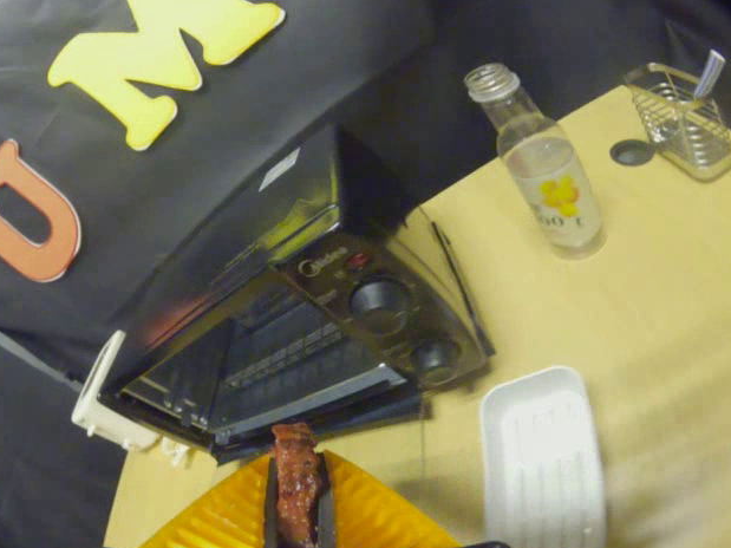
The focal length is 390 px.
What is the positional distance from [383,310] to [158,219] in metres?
0.55

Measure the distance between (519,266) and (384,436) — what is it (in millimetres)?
237

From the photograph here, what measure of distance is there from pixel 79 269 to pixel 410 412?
2.419 ft

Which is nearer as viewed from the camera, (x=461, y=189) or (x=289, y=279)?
(x=289, y=279)

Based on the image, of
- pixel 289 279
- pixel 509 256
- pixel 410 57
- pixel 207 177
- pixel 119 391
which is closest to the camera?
pixel 289 279

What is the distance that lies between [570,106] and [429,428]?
0.62 meters

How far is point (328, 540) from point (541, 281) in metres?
0.34

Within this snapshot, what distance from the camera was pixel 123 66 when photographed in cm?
44.1

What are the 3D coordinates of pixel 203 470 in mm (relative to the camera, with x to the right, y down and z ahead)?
(-210, 304, 417)

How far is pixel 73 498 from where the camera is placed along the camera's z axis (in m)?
0.52

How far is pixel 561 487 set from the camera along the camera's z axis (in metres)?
0.20

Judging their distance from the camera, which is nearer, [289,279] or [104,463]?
[289,279]

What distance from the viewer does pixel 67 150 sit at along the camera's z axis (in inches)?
19.44

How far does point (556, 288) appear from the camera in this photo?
332 mm

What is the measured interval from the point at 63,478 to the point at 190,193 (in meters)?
0.76

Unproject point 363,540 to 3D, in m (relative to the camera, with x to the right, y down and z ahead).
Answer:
(0.003, 0.072, 0.071)

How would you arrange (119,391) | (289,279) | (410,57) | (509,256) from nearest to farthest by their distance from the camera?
1. (289,279)
2. (119,391)
3. (509,256)
4. (410,57)

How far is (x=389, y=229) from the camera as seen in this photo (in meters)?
0.24

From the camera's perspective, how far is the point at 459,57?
48.6cm

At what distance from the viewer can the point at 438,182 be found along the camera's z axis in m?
0.61

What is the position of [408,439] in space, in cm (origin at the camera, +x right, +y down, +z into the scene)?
(4.4, 16.4, 30.8)

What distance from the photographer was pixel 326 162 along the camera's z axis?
0.28 metres

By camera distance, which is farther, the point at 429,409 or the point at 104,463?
the point at 104,463
